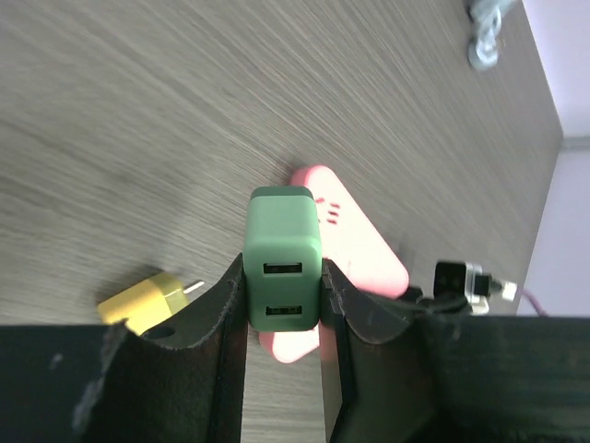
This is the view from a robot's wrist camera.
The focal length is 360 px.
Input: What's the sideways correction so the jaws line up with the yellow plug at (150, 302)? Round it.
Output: 8 centimetres left, more or less.
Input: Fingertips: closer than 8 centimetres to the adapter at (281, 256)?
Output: yes
